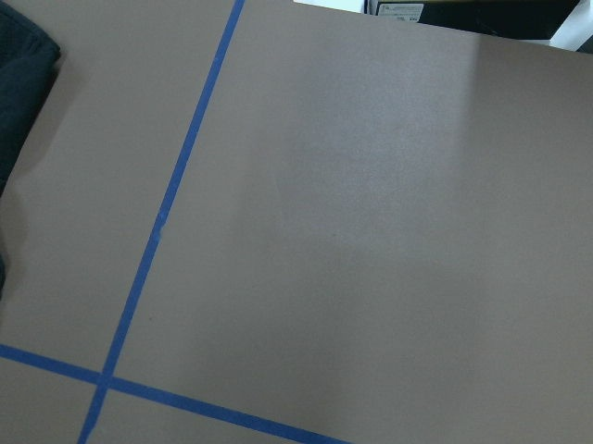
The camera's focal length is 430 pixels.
Query: Estimate the true distance between the spot at [374, 132] and the spot at [370, 249]. Round it. Answer in a sentence.
Result: The distance is about 4 inches.
Query: what is distance of the spot at [438, 285] to the camera
Round it. Answer in a sentence.
Result: It's roughly 14 inches from the lens.
Query: What's the camera depth reading for the spot at [35, 148]? Round it. Tell me briefly.
Result: 16 inches, roughly.
Query: Determine whether the spot at [403, 411] or the spot at [558, 141] is closer to the camera. Answer in a sentence.
Result: It looks like the spot at [403, 411] is nearer.
